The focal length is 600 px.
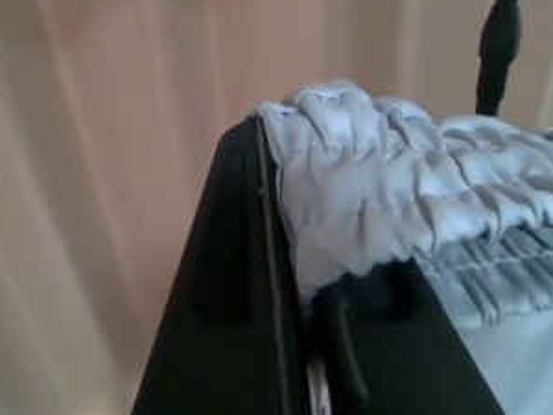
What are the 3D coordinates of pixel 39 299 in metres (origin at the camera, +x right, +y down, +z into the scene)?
(-0.324, 0.126, 0.797)

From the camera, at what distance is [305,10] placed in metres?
0.744

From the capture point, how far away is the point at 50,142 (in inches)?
26.50

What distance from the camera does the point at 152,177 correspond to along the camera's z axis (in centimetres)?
76.7

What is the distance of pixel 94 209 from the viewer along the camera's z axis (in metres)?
0.773

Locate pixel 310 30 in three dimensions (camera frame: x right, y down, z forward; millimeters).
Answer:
(43, -230, 763)

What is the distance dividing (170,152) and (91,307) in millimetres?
257

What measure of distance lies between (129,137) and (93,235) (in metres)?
0.154

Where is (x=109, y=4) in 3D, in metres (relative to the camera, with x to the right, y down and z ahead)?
(-0.180, -0.218, 0.614)

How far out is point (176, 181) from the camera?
0.780 m

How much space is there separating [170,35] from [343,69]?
0.277m

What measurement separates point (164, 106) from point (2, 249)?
0.907 feet

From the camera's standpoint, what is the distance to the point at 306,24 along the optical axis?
75.7 cm

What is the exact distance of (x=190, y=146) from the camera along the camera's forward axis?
0.768 metres

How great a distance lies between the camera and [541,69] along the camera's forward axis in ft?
3.546

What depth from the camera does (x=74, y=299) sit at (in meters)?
0.806

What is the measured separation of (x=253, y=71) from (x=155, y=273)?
0.334m
